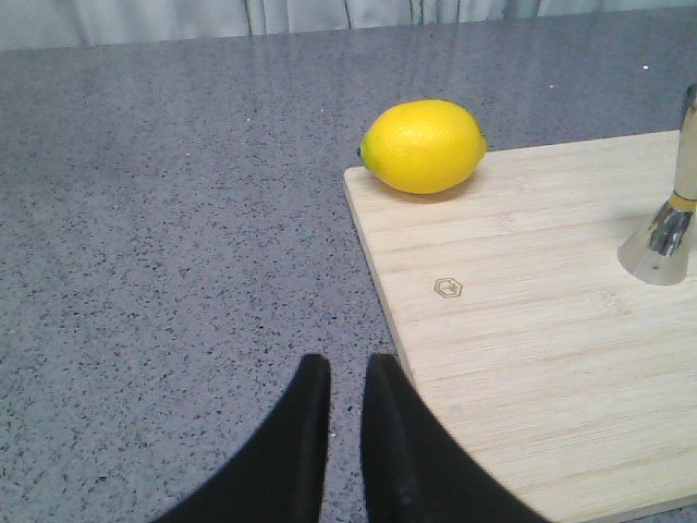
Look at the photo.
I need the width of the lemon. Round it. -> About 7 centimetres, judging by the image.
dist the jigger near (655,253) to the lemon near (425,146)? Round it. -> approx 16 centimetres
